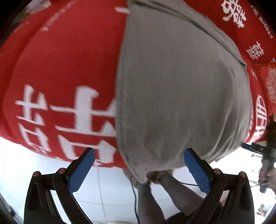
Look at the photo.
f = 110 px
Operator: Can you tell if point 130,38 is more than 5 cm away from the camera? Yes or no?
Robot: yes
